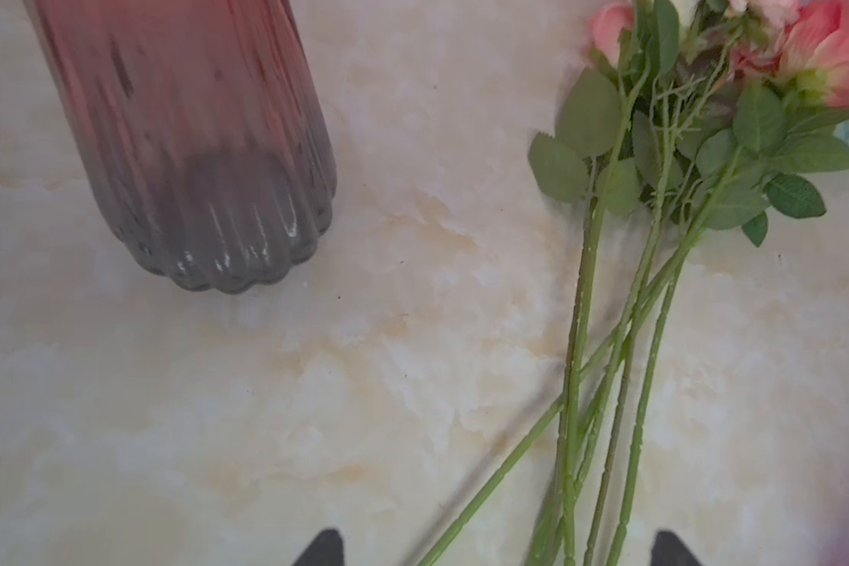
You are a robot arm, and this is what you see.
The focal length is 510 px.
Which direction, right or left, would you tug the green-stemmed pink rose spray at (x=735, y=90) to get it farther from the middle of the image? right
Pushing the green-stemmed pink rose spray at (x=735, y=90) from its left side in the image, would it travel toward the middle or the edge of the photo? the edge
